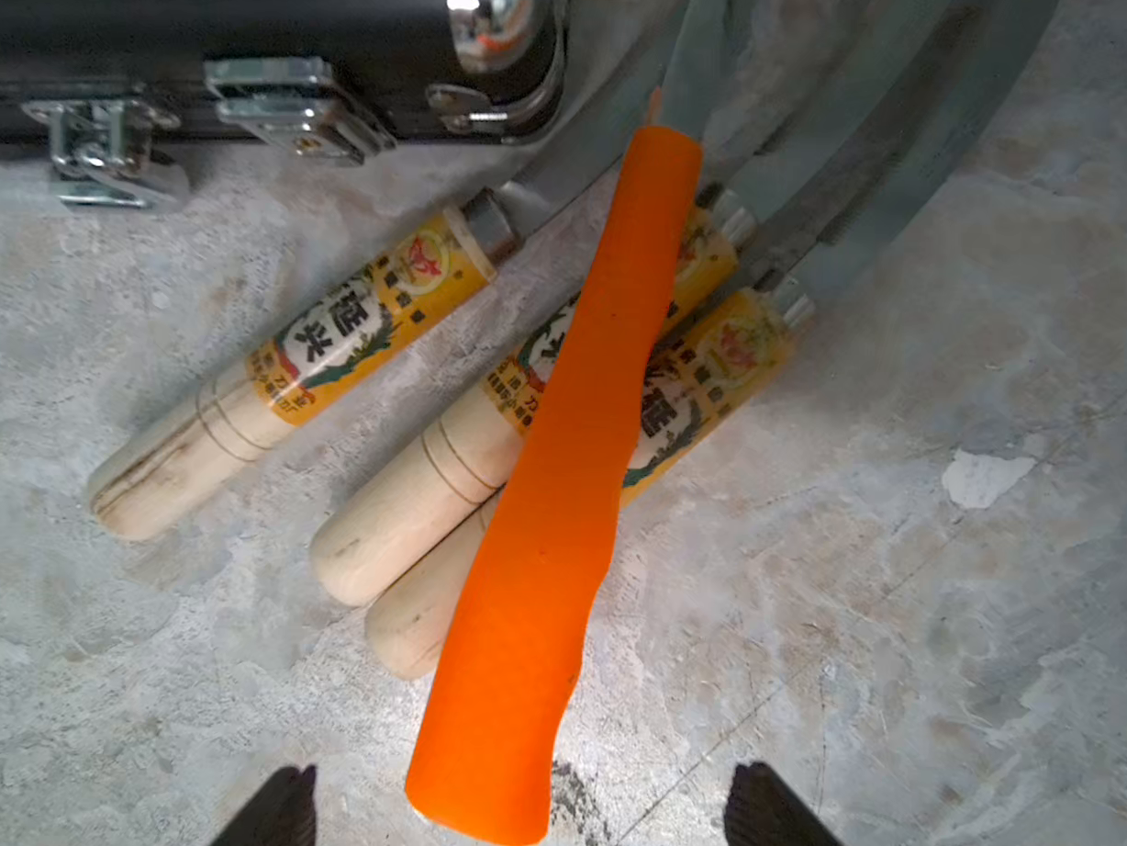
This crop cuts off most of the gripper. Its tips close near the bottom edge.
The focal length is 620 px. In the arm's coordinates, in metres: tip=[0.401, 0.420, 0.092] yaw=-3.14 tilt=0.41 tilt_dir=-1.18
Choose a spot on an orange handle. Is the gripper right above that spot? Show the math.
Orange handle: at (514, 649)
Spot straight below the gripper: (541, 683)
Offset right in the picture: about -0.006 m
Offset up in the picture: about 0.007 m
Picture right, in the arm's axes = (cos(yaw), sin(yaw)) = (cos(-3.14), sin(-3.14)) = (-1.000, -0.002)
Picture up, in the arm's axes = (-sin(yaw), cos(yaw)) = (0.002, -1.000)
Move = offset right * picture right + offset up * picture up = -0.006 * (-1.000, -0.002) + 0.007 * (0.002, -1.000) = (0.006, -0.007) m
Target = tip + move = (0.401, 0.420) + (0.006, -0.007) = (0.407, 0.413) m
Length of the move = sqrt(0.006^2 + (-0.007)^2) = 0.009 m
Lined up (within 0.02 m)? 0.009 < 0.02, so yes
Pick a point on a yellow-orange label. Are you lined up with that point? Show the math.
Yellow-orange label: at (397, 298)
Spot straight below the gripper: (541, 683)
Offset right in the picture: about -0.039 m
Offset up in the picture: about 0.079 m
Picture right, in the arm's axes = (cos(yaw), sin(yaw)) = (cos(-3.14), sin(-3.14)) = (-1.000, -0.002)
Picture up, in the arm's axes = (-sin(yaw), cos(yaw)) = (0.002, -1.000)
Move = offset right * picture right + offset up * picture up = -0.039 * (-1.000, -0.002) + 0.079 * (0.002, -1.000) = (0.039, -0.079) m
Target = tip + move = (0.401, 0.420) + (0.039, -0.079) = (0.440, 0.341) m
Length of the move = sqrt(0.039^2 + (-0.079)^2) = 0.088 m
Lined up (within 0.02 m)? 0.088 >= 0.02, so no
